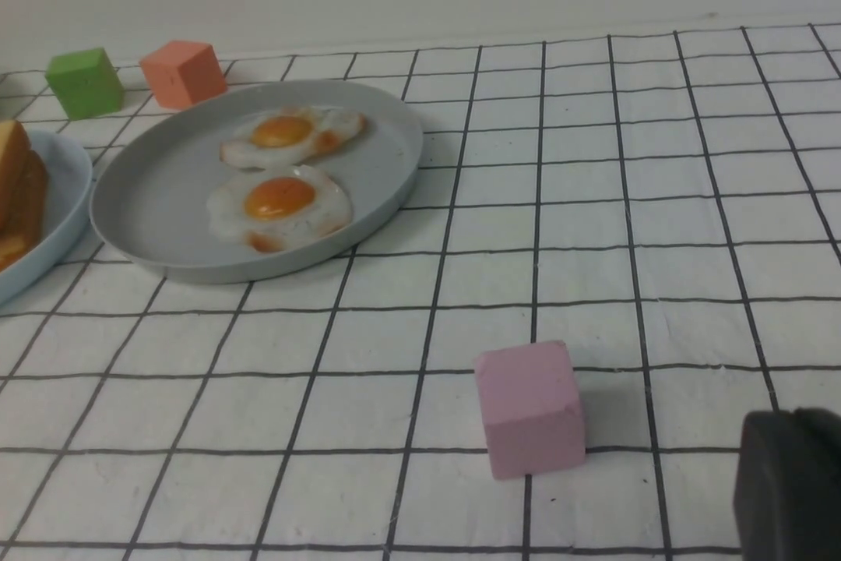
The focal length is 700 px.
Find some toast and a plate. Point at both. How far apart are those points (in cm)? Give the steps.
Toast: at (20, 234), depth ≈ 37.1 cm
Plate: at (166, 172), depth ≈ 43.5 cm
Offset across the image ≈ 6.3 cm
Depth offset = 43.5 - 37.1 = 6.4 cm
Total distance = √(offset across the image² + depth offset²) = √(6.3² + 6.4²) = 9.0 cm
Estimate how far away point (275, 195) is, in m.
0.40
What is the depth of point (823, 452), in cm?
9.5
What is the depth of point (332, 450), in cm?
28.2
